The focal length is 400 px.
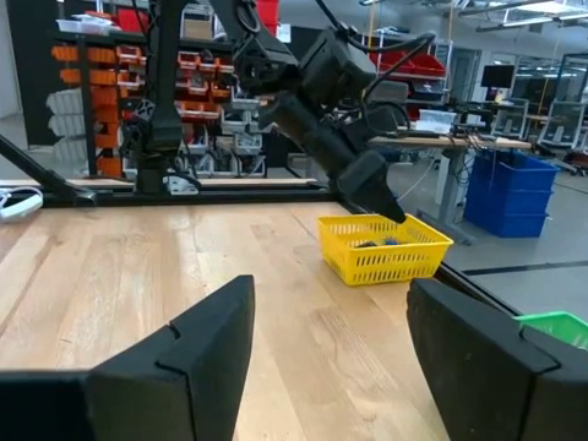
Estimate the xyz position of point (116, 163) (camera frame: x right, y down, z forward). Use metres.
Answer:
(-1.211, -0.390, 2.682)

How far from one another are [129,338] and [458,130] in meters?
2.894

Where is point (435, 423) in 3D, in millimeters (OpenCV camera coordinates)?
(108, 154, 298)

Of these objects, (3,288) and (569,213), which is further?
(569,213)

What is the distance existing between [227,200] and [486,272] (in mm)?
2234

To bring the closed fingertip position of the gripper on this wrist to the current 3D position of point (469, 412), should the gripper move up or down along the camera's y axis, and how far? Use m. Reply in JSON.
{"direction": "down", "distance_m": 0.017}

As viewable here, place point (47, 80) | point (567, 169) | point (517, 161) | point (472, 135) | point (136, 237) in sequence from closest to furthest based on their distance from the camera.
1. point (136, 237)
2. point (472, 135)
3. point (517, 161)
4. point (47, 80)
5. point (567, 169)

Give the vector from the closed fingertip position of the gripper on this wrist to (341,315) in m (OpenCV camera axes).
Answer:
(0.041, 0.084, 0.318)

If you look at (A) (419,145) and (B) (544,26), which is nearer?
(A) (419,145)

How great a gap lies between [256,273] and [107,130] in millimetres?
2539

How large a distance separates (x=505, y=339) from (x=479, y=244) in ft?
10.415

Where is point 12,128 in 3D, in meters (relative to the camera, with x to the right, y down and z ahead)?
(-2.910, -0.958, 4.025)

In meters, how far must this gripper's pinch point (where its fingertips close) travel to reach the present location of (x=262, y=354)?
0.271

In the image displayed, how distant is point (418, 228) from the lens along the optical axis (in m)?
0.564

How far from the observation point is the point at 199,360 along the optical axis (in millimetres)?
62

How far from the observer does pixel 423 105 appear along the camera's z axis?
3539mm

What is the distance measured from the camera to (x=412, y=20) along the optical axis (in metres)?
4.728

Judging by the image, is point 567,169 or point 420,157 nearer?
point 420,157

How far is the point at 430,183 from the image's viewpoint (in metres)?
4.219

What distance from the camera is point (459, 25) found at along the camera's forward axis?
15.619 feet

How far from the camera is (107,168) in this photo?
2689mm

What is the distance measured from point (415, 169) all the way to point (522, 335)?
4.713 m

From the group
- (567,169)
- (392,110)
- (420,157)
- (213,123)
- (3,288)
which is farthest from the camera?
(567,169)

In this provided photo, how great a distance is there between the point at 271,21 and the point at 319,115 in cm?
189.7

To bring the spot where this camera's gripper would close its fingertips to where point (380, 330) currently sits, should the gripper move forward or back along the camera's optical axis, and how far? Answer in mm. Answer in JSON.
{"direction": "forward", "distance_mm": 297}

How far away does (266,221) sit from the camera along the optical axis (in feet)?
2.239

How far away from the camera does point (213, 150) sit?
7.798 feet
